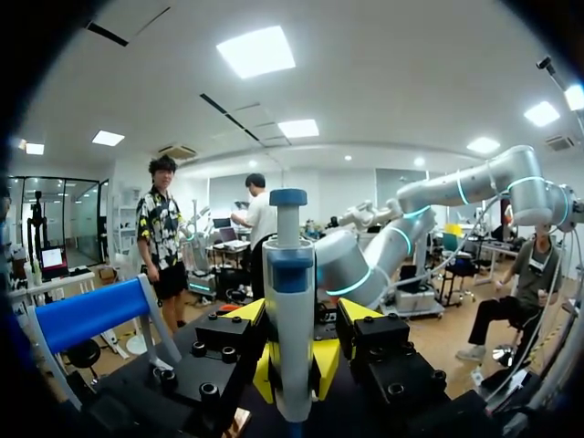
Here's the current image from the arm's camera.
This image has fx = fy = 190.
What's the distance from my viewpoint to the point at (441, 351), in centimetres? Approx. 110.2 cm.
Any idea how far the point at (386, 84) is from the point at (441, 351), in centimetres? Approx. 277.6 cm.
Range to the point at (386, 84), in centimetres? Approx. 158.8 cm.
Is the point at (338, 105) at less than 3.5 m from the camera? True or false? True.
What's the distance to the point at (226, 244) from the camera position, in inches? Approx. 99.0 in.
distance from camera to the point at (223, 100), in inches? Approx. 75.5 in.
